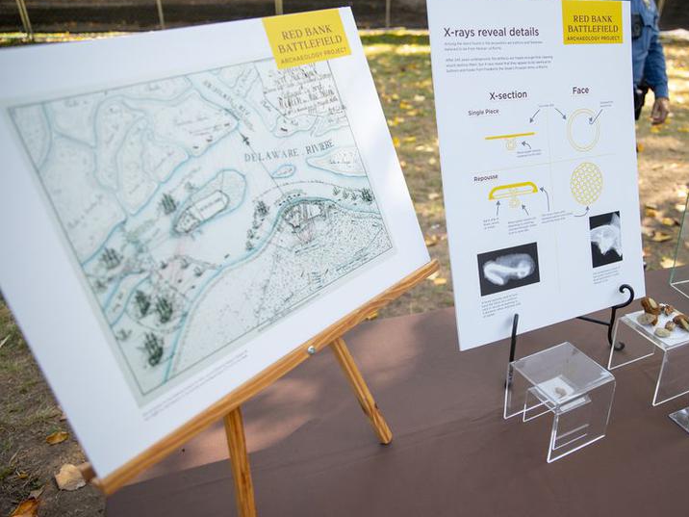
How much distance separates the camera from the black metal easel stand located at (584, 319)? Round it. 161 cm
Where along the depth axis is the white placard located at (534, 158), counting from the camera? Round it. 140 cm
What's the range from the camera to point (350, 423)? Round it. 147 cm
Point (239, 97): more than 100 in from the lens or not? no
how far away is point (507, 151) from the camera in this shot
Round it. 137 cm
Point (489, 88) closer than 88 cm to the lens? no
